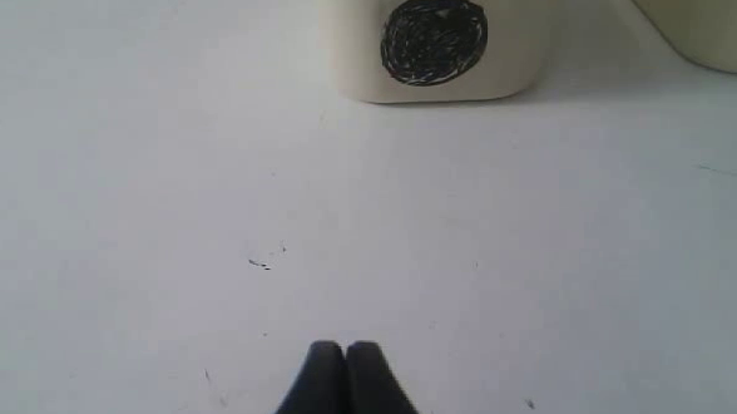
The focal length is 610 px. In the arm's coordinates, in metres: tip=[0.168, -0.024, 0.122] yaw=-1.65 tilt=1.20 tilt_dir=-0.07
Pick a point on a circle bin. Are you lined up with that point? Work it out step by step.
Circle bin: pixel (439, 38)
Spot straight below the gripper: below the image
Error right in the image ≈ 0.062 m
Error up in the image ≈ 0.295 m
Image right, in the arm's axes = (cos(yaw), sin(yaw)) = (cos(-1.65), sin(-1.65)) = (-0.079, -0.997)
Image up, in the arm's axes = (-sin(yaw), cos(yaw)) = (0.997, -0.079)
Move = error right × image right + error up × image up = 0.062 × (-0.079, -0.997) + 0.295 × (0.997, -0.079) = (0.289, -0.085) m
New position = tip + move = (0.168, -0.024) + (0.289, -0.085) = (0.457, -0.109) m
Length of the move = √(0.289² + (-0.085)²) = 0.301 m
Lined up (within 0.02 m)? 0.301 ≥ 0.02, so no
